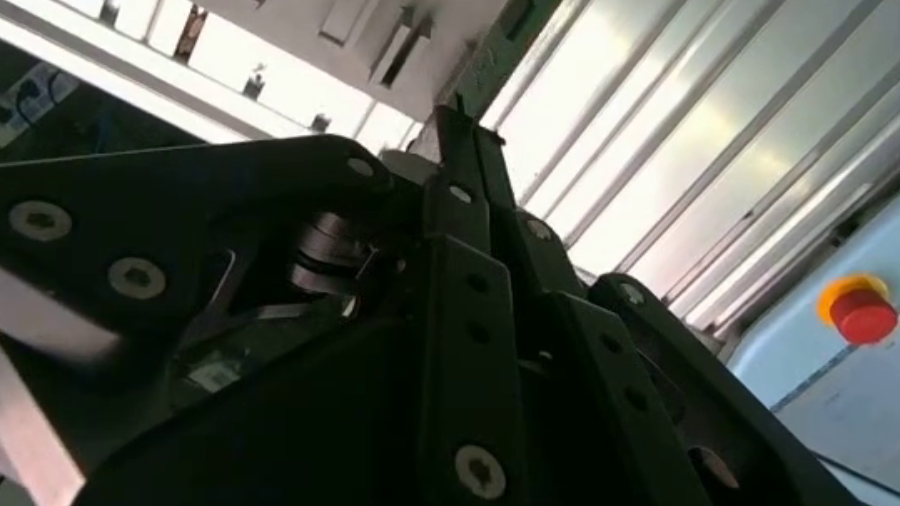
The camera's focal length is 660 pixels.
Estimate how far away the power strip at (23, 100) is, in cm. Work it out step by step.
True size ≈ 7.3 cm
Opposite edges: (12, 87), (39, 118)
Apparent size = sqrt((39 - 12)^2 + (118 - 87)^2) = 41 px
Distance from the camera = focal length * true size / apparent size = 660 * 7.3 / 41 = 117.5 cm
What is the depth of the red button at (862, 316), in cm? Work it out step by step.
True size ≈ 3.0 cm
Opposite edges: (842, 295), (884, 338)
Apparent size = sqrt((884 - 842)^2 + (338 - 295)^2) = 60 px
Distance from the camera = focal length * true size / apparent size = 660 * 3.0 / 60 = 33.0 cm
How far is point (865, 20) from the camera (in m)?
0.317
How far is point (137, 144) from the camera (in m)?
1.295
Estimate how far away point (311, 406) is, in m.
0.072
